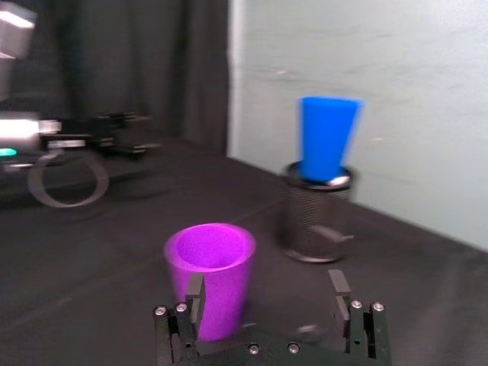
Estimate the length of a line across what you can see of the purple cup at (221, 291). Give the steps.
Real size ≈ 9.5 cm
Edge pixels: (203, 224), (232, 332)
Size in pixels = sqrt((232 - 203)^2 + (332 - 224)^2) = 112 px
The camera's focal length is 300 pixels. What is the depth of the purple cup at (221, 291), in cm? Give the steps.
Depth = focal length * real size / size in pixels = 300 * 9.5 / 112 = 25.4 cm
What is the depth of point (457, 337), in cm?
26.1
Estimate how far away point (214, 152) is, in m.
0.741
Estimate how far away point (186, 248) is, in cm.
26.3
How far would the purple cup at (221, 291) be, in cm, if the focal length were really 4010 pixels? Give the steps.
Depth = focal length * real size / size in pixels = 4010 * 9.5 / 112 = 340.1 cm
